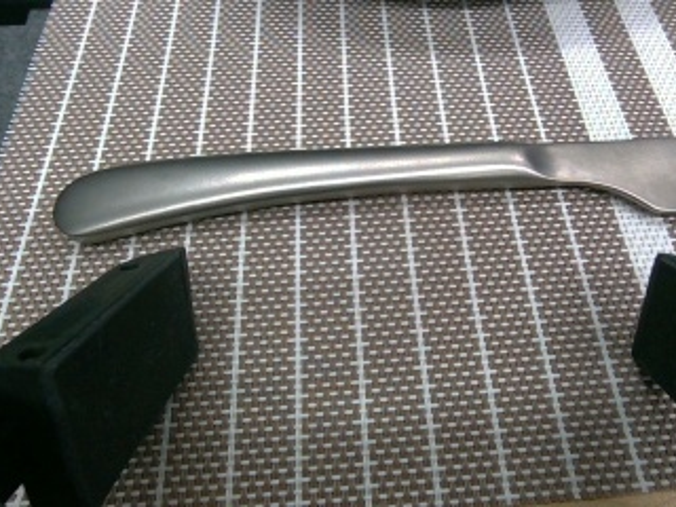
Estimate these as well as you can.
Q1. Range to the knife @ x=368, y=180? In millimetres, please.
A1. 107 mm.

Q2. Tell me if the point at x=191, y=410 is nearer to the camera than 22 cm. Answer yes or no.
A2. Yes.

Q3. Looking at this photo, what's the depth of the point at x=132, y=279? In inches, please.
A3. 2.9 in.

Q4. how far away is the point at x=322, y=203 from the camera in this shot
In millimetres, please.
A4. 111 mm.

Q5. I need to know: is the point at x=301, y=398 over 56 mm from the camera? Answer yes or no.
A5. Yes.

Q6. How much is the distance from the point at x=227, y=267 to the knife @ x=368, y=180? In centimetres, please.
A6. 3.8 cm.

